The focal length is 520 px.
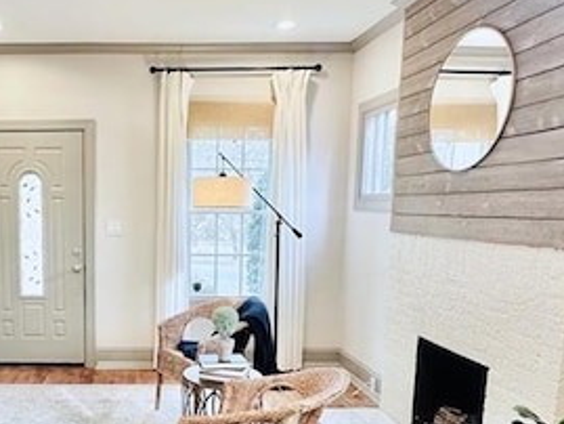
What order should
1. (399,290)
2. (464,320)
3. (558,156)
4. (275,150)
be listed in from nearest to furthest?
(558,156)
(464,320)
(399,290)
(275,150)

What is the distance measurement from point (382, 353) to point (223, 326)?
1.64m

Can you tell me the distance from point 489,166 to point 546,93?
0.42m

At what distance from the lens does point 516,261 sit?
2720mm

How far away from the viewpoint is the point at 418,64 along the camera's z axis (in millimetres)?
3576

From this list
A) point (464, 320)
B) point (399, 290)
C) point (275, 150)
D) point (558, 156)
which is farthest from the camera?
point (275, 150)

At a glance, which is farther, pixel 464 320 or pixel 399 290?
pixel 399 290

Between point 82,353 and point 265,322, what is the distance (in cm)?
181

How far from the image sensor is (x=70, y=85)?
13.4ft

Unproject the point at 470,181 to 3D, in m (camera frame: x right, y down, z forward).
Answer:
(0.88, -0.14, 3.03)

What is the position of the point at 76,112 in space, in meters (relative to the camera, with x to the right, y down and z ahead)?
(-1.73, -0.85, 4.09)

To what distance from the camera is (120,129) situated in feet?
13.8

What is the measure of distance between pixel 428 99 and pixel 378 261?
128 centimetres

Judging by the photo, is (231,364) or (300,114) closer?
(231,364)

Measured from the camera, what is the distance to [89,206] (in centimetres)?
414

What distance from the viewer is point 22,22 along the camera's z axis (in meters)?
3.42

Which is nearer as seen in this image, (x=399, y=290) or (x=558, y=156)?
(x=558, y=156)

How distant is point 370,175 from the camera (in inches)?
175

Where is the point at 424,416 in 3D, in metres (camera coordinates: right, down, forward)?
(0.80, 1.26, 3.49)

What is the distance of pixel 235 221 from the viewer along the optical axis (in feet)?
15.0

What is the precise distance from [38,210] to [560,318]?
3542mm

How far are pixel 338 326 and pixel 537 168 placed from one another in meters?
2.53

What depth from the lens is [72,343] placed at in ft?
13.7
